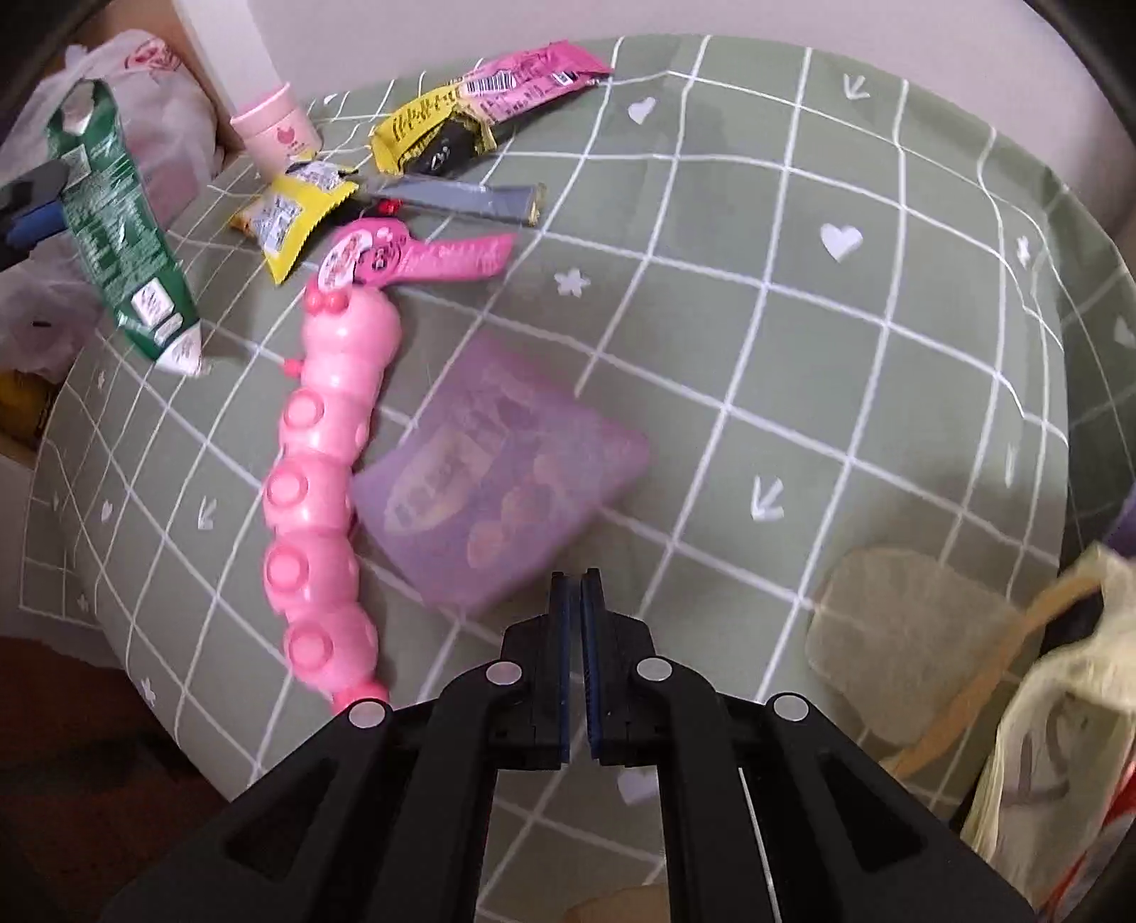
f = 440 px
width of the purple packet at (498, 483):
0.081 metres
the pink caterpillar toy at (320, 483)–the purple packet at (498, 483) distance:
0.060 metres
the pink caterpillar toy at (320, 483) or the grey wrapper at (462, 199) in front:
The pink caterpillar toy
